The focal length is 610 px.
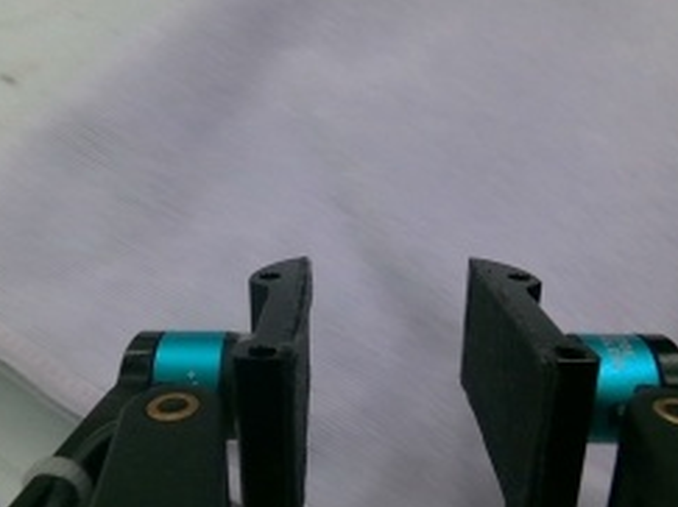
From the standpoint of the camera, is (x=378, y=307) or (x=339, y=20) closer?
(x=378, y=307)

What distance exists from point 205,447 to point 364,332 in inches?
3.84

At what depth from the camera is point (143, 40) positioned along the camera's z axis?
0.23m

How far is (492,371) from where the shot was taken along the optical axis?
9.3cm

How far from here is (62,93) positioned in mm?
213

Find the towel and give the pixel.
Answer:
(461, 157)

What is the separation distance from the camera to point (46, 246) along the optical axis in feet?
0.57

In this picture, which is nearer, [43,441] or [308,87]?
[43,441]

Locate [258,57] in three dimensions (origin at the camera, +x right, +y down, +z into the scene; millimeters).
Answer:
(-30, -72, 226)

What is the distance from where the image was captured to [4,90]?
8.40 inches

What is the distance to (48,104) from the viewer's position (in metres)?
0.21

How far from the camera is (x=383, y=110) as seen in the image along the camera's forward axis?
210 mm

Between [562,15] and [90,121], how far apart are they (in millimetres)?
182

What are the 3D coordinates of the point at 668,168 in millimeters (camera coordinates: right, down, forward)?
(105, -27, 195)

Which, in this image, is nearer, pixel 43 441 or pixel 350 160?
pixel 43 441

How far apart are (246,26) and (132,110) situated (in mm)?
59

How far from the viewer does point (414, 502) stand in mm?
133
